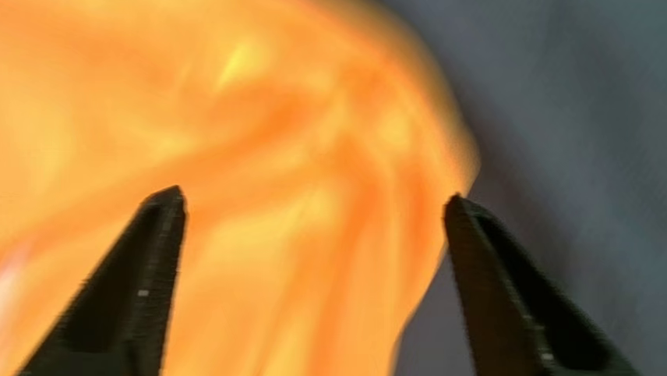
Say the depth of the spot at pixel x=40, y=23. Answer in mm. Roughly is fine. Number only. -> 176
If you measured straight from the spot at pixel x=333, y=34 to the spot at pixel x=340, y=363 with a ruler, what would you get? Answer in mm. Roughly is fine. Number only. -> 127
From the camera, how far is the spot at pixel x=340, y=363? Answer in mm. Roughly is fine. Number only. -> 198
Estimate the distance between the camera and the spot at pixel x=492, y=103. Answer in mm. Roughly is fine. Number only. -> 196
Please tell me the depth of the spot at pixel x=488, y=229 as seen from the camera. Answer in mm. Roughly is fine. Number only. -> 110
